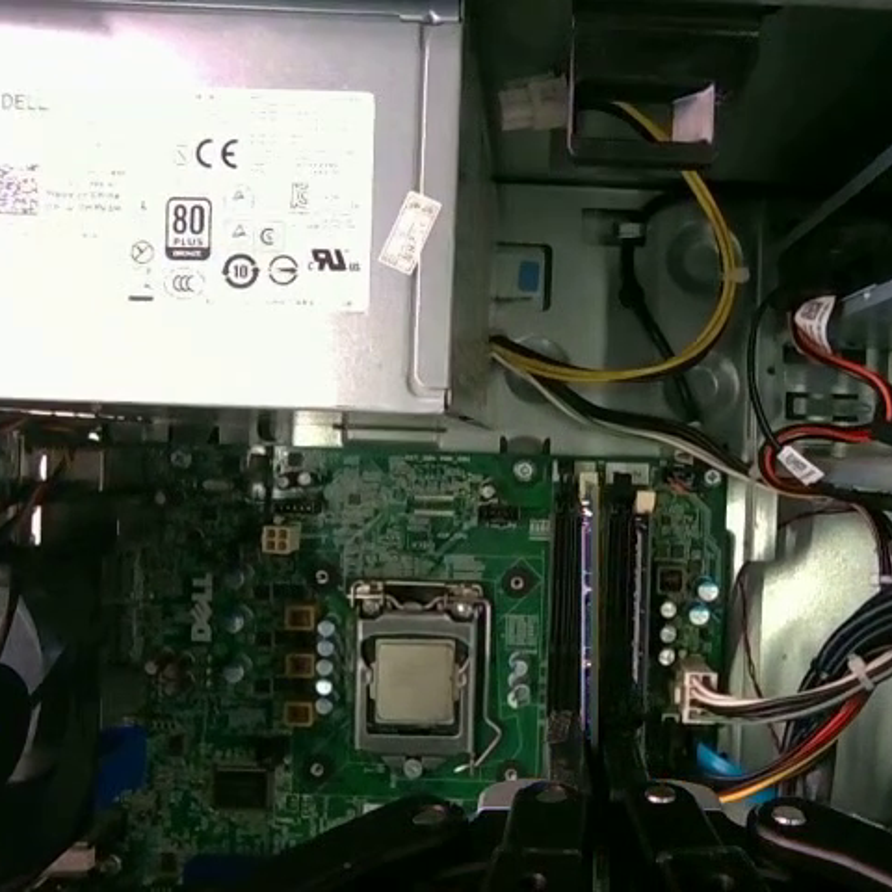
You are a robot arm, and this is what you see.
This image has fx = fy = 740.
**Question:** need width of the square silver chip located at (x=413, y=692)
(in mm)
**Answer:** 31 mm

